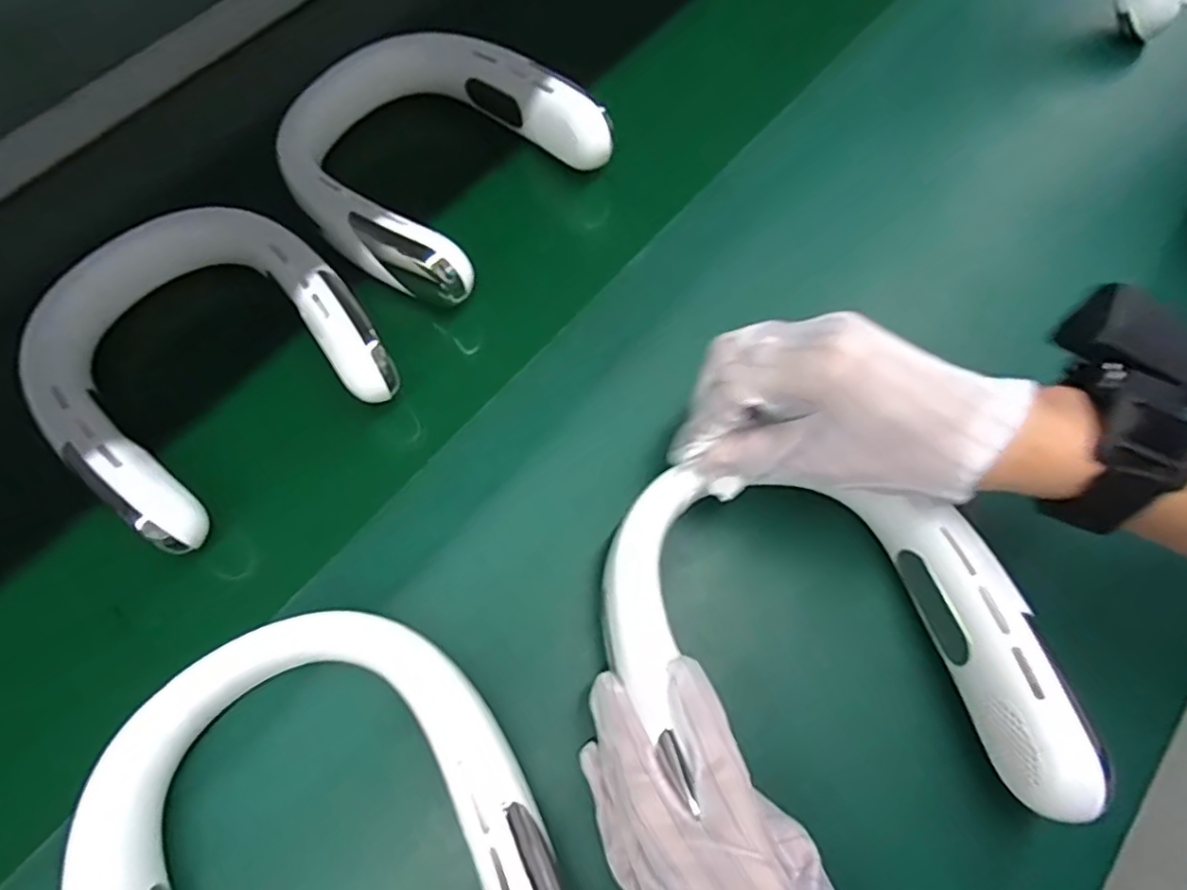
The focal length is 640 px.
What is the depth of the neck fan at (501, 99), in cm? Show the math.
Opposite edges: (337, 252), (535, 61)
Real span ≈ 19.4 cm
Span in the image = √((535 − 337)² + (252 − 61)²) = 275 px
Distance from the camera = focal length × real span ÷ span in the image = 640 × 19.4 ÷ 275 = 45.1 cm
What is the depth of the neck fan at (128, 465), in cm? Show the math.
Opposite edges: (64, 464), (325, 261)
Real span ≈ 20.0 cm
Span in the image = √((325 − 64)² + (464 − 261)²) = 331 px
Distance from the camera = focal length × real span ÷ span in the image = 640 × 20.0 ÷ 331 = 38.7 cm
